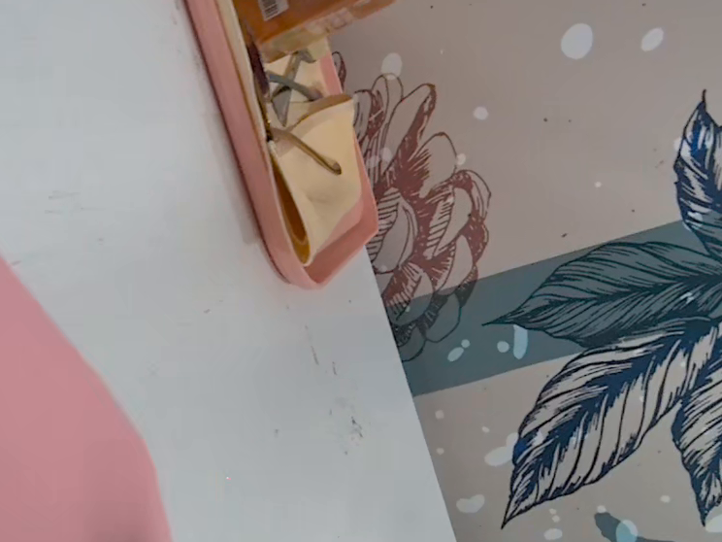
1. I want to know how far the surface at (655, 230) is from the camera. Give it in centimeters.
58.8
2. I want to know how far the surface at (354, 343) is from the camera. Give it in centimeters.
44.4
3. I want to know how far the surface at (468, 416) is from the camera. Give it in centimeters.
64.0
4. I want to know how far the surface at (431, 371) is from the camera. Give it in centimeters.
63.8
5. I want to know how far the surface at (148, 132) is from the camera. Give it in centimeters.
23.3
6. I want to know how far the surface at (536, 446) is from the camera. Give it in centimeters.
63.5
